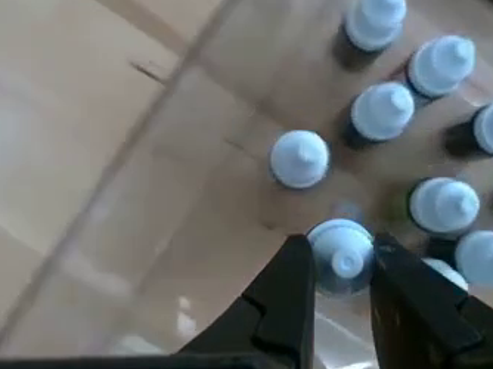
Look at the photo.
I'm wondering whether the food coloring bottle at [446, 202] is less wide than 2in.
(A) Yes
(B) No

(A)

